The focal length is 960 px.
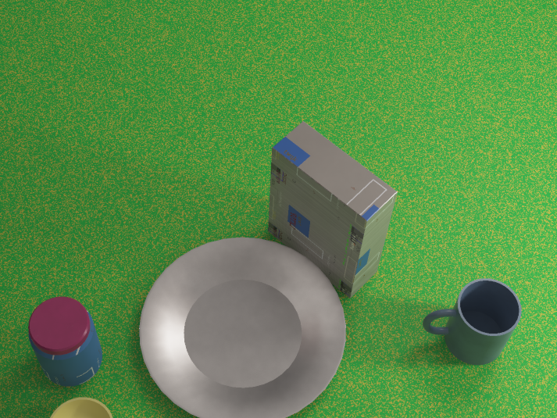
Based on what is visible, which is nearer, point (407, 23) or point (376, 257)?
point (376, 257)

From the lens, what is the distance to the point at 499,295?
123.4 cm

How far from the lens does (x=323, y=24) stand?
1556 millimetres

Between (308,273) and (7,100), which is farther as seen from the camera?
(7,100)

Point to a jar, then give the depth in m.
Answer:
(65, 341), 1.130 m

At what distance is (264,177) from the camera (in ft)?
4.579

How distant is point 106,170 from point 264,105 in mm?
260

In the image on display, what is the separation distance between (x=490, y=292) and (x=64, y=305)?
1.762 feet

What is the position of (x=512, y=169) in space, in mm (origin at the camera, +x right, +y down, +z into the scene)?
(343, -59, 1418)

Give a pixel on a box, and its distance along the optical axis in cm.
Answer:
(328, 208), 117.2 cm

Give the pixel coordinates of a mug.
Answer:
(484, 315)

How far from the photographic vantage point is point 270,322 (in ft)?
4.168

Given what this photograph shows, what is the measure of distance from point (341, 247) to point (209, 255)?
7.75 inches

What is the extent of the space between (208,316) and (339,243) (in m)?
0.204

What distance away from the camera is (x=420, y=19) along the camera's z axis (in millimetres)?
1568

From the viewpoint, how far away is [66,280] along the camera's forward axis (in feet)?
4.254

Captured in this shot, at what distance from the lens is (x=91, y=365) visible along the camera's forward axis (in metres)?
1.193

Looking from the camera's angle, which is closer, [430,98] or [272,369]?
[272,369]

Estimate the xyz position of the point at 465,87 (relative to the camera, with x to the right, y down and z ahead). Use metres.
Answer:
(0.291, -0.189, 1.497)

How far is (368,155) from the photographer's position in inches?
55.99
